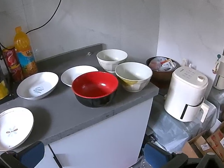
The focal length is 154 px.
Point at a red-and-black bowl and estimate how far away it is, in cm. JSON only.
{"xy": [95, 89], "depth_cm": 60.4}
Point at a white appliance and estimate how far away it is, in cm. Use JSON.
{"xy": [186, 95], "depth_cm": 64.9}
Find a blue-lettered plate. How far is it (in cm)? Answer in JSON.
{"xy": [37, 88], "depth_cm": 65.9}
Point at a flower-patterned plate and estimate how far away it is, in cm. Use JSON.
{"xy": [10, 128], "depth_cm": 47.1}
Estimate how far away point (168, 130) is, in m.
0.782
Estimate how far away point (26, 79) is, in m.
0.698
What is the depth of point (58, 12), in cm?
72.8
